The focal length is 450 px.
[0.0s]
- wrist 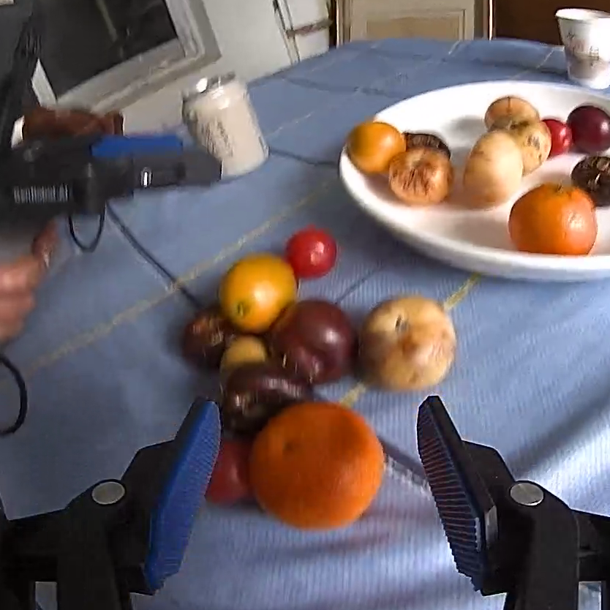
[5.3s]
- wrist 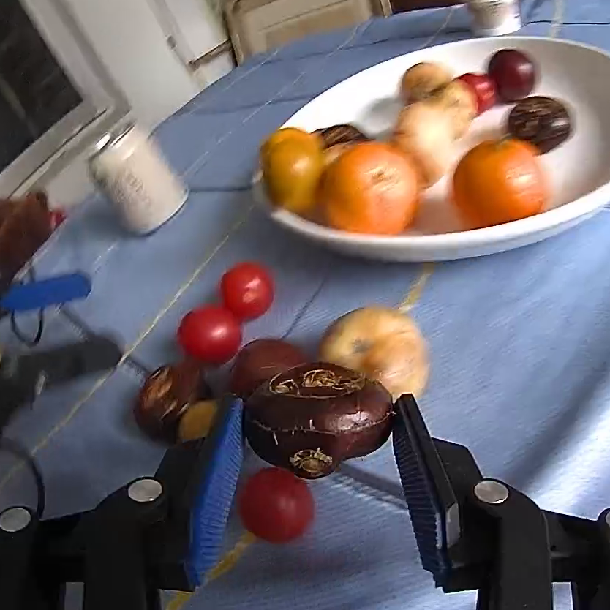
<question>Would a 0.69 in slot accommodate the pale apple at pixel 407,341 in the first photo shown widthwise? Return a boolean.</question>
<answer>false</answer>
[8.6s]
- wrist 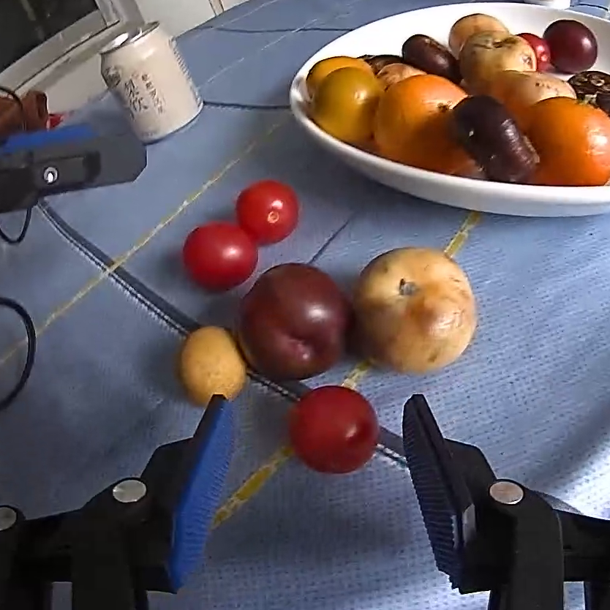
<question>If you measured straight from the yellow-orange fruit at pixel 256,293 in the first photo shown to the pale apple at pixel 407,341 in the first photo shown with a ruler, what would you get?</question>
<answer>around 2.8 in</answer>
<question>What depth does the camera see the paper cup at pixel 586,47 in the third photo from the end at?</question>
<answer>around 14.8 in</answer>
